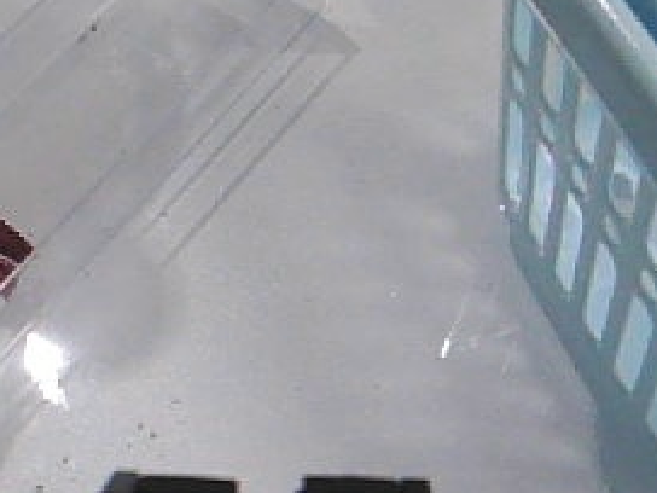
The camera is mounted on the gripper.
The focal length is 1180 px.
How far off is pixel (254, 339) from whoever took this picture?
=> Roughly 414 millimetres.
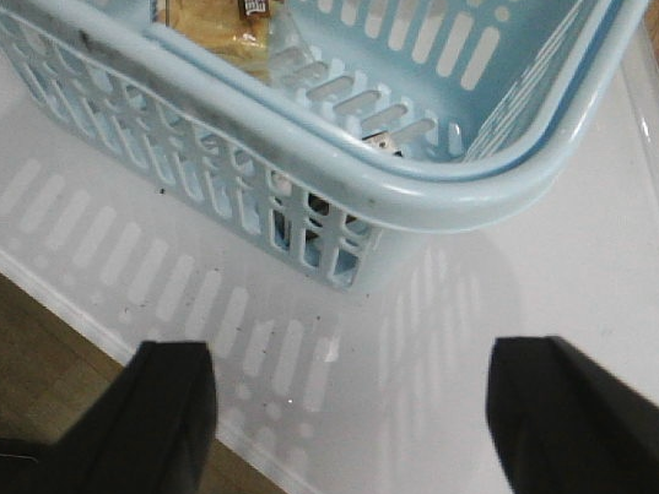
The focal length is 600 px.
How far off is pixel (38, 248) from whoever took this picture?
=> Roughly 357 millimetres.
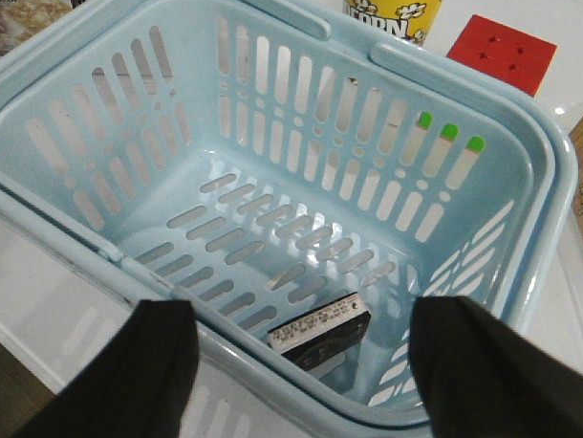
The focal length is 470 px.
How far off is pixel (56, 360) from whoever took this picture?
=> Roughly 375 millimetres.
